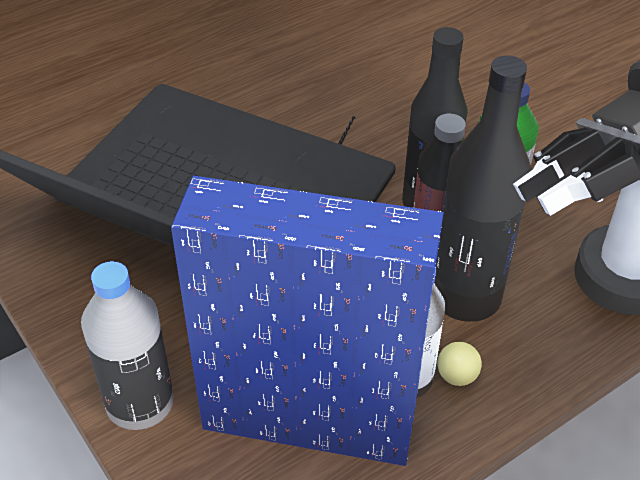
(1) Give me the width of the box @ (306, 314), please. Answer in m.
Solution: 0.195 meters
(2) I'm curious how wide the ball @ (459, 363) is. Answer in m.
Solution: 0.040 meters
